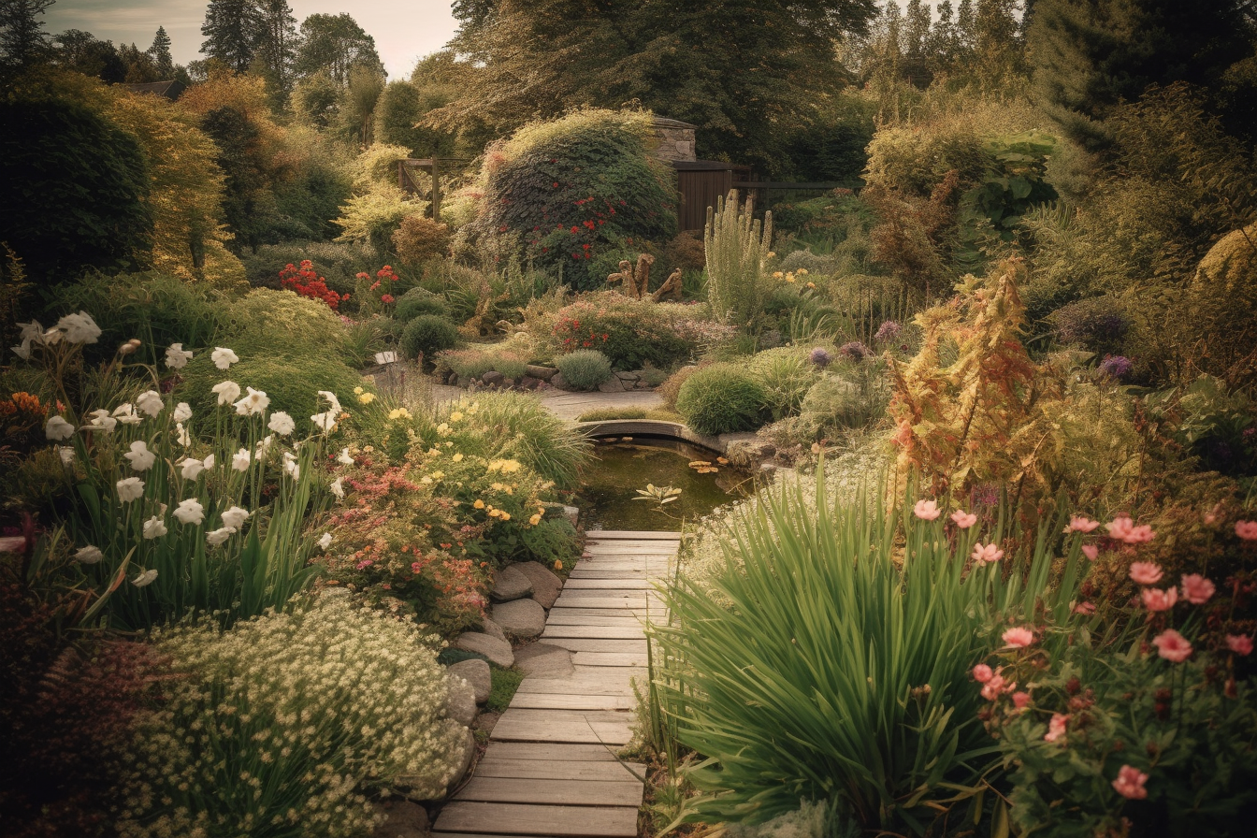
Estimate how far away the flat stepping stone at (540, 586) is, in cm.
453.1
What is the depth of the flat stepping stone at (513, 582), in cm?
432.0
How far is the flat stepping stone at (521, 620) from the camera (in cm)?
409.4
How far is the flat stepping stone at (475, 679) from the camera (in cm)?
329.5
